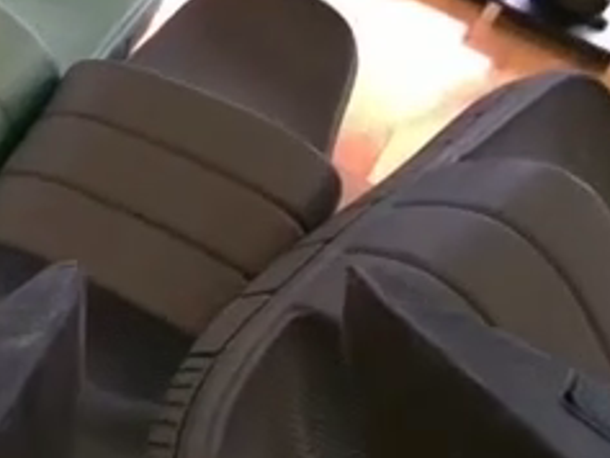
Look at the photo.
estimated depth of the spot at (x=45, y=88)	227 mm
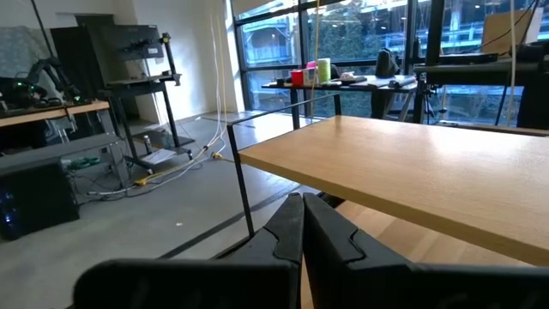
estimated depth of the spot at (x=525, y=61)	837 mm
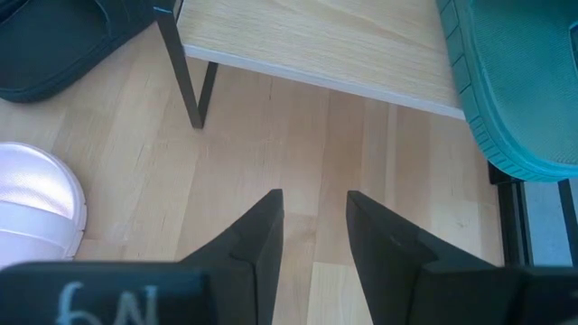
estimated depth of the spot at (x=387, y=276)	74 mm
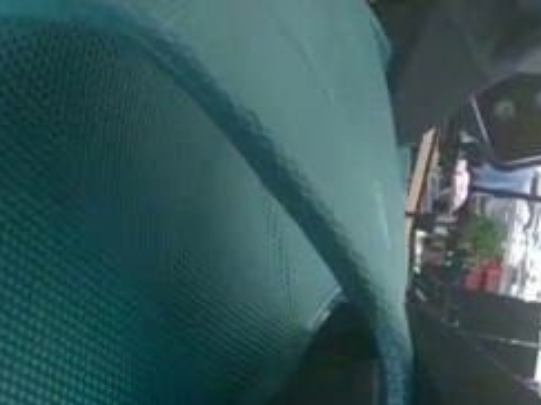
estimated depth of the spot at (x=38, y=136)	93 mm
